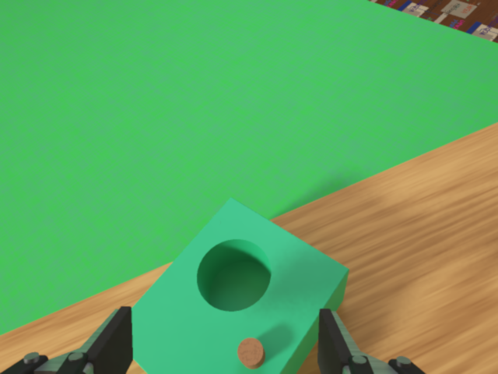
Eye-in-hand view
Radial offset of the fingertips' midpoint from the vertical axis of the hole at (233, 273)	45mm
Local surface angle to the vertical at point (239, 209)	90°
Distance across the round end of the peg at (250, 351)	13mm
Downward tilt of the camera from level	55°
